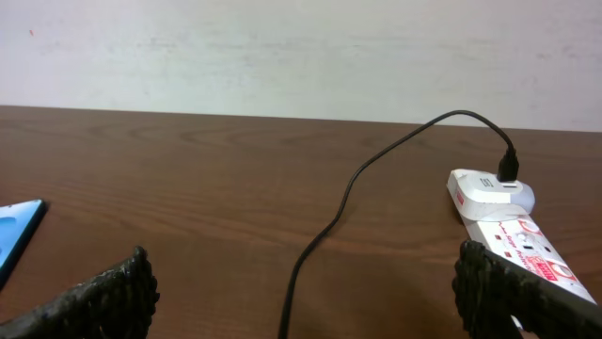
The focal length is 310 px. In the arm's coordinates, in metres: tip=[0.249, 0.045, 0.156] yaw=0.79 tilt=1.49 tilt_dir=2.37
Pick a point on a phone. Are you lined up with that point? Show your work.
Phone: at (22, 215)
Where the gripper would land if it went straight down: below the image
Error right in the image ≈ -0.344 m
Error up in the image ≈ 0.224 m
Image right, in the arm's axes = (cos(yaw), sin(yaw)) = (cos(0.79), sin(0.79)) = (0.704, 0.710)
Image up, in the arm's axes = (-sin(yaw), cos(yaw)) = (-0.710, 0.704)
Move = error right × image right + error up × image up = -0.344 × (0.704, 0.710) + 0.224 × (-0.710, 0.704) = (-0.401, -0.087) m
Target = tip + move = (0.249, 0.045) + (-0.401, -0.087) = (-0.152, -0.042) m
Distance to move = √((-0.401)² + (-0.087)²) = 0.410 m
Lined up (within 0.02 m)? 0.410 ≥ 0.02, so no
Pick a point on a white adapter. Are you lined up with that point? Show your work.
White adapter: at (494, 202)
Where the gripper would land if it went straight down: below the image
Error right in the image ≈ 0.190 m
Error up in the image ≈ 0.183 m
Image right, in the arm's axes = (cos(yaw), sin(yaw)) = (cos(0.79), sin(0.79)) = (0.704, 0.710)
Image up, in the arm's axes = (-sin(yaw), cos(yaw)) = (-0.710, 0.704)
Move = error right × image right + error up × image up = 0.190 × (0.704, 0.710) + 0.183 × (-0.710, 0.704) = (0.004, 0.264) m
Target = tip + move = (0.249, 0.045) + (0.004, 0.264) = (0.253, 0.309) m
Distance to move = √(0.004² + 0.264²) = 0.264 m
Lined up (within 0.02 m)? 0.264 ≥ 0.02, so no
